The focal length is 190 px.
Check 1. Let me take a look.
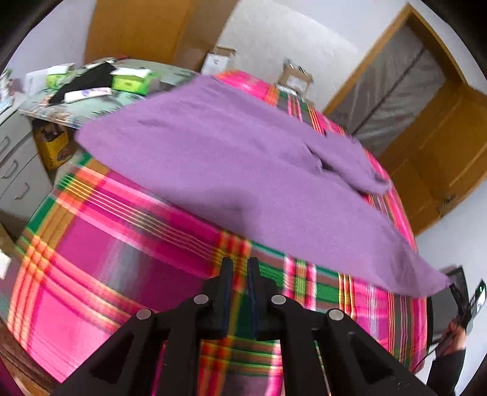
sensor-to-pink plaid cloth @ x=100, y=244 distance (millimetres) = 105
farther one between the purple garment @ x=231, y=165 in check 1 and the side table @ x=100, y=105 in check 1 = side table
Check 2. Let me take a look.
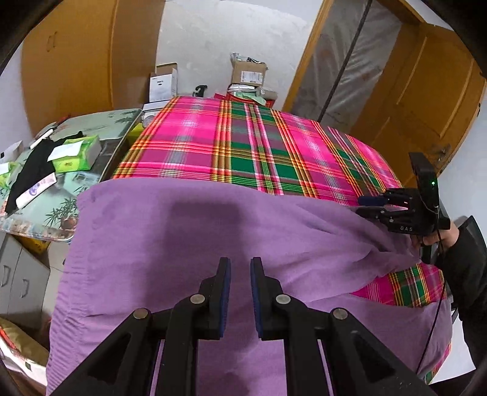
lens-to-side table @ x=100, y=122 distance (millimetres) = 495
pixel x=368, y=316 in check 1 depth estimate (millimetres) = 168
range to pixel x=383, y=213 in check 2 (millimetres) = 235
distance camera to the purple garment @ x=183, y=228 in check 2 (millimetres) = 185
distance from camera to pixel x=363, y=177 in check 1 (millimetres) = 258
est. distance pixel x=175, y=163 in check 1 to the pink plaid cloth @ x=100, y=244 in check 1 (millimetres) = 97
